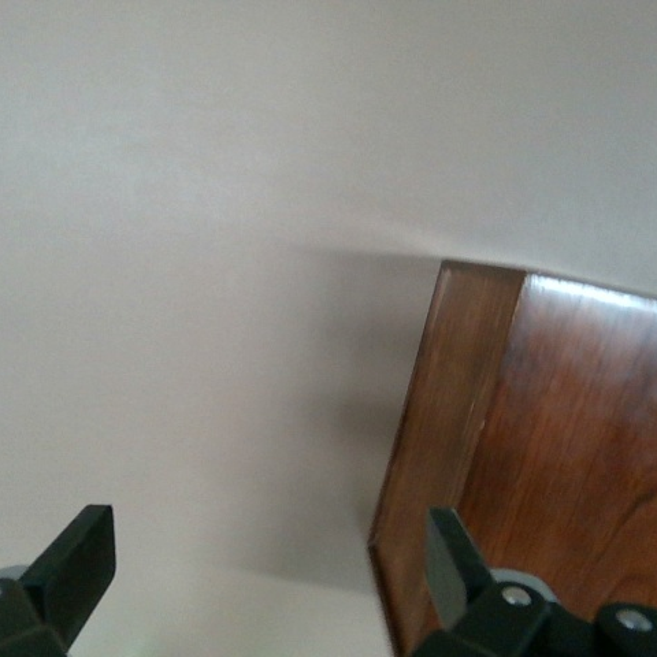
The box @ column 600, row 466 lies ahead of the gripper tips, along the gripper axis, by 21.7 cm.
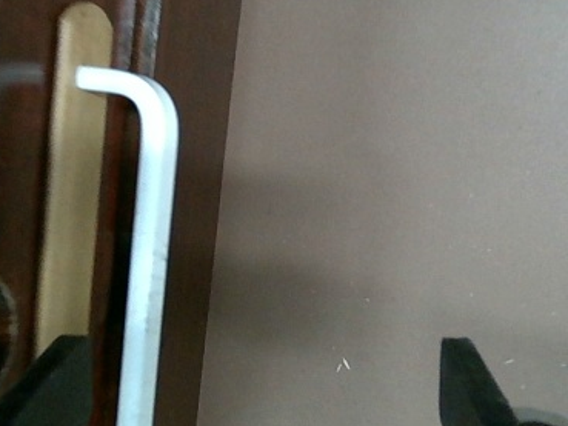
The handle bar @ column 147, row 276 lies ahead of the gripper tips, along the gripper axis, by 2.4 cm.
